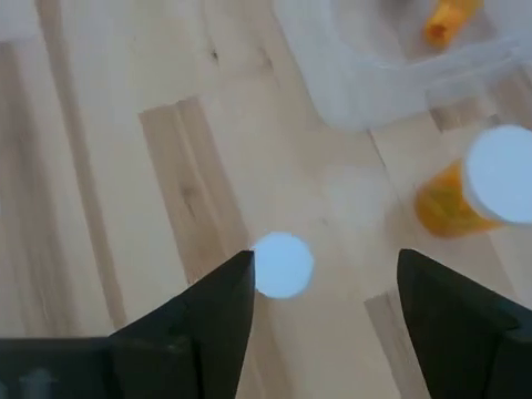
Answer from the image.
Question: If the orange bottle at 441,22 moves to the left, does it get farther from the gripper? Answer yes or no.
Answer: no

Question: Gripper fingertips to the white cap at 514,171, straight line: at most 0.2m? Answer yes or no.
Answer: yes

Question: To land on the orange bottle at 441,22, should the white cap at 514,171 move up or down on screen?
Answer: up

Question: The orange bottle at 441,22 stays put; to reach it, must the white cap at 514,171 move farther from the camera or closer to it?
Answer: farther

